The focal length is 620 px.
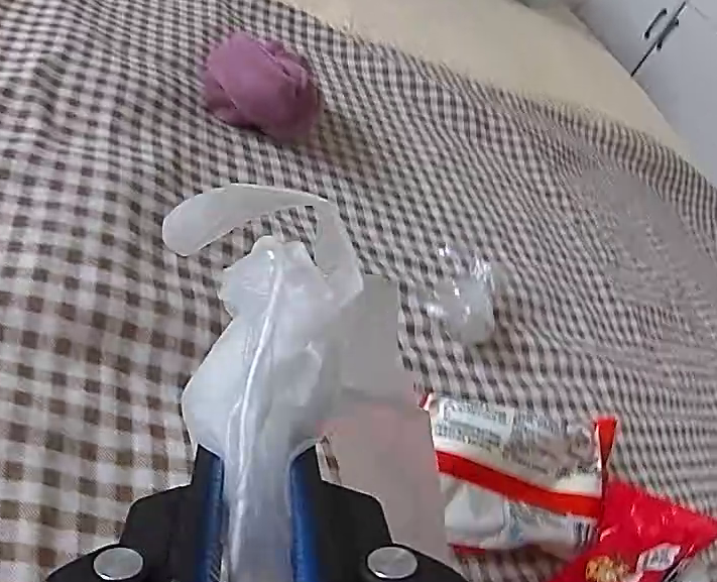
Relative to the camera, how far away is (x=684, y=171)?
78.7 cm

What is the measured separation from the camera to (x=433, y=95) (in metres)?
0.559

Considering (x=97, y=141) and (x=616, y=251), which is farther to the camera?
(x=616, y=251)

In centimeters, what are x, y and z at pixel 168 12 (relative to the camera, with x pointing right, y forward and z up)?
(-14.6, 45.0, 22.6)

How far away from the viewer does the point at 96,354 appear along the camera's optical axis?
217mm

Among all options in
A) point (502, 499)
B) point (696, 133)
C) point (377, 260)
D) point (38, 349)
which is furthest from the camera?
point (696, 133)

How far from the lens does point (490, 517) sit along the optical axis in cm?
25.5

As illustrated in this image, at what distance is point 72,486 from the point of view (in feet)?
0.586

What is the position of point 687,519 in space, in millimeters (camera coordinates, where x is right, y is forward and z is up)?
(160, 251, -105)

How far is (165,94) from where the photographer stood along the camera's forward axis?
36.2cm

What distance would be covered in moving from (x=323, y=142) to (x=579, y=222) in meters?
0.270

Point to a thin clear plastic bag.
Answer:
(295, 340)

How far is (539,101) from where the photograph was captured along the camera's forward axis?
72.7 centimetres

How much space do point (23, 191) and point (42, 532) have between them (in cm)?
15.4

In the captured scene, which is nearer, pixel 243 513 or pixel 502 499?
pixel 243 513

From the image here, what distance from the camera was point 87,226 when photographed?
24.9 centimetres

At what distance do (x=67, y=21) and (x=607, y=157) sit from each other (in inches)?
25.79

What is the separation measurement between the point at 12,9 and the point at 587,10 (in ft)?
6.997
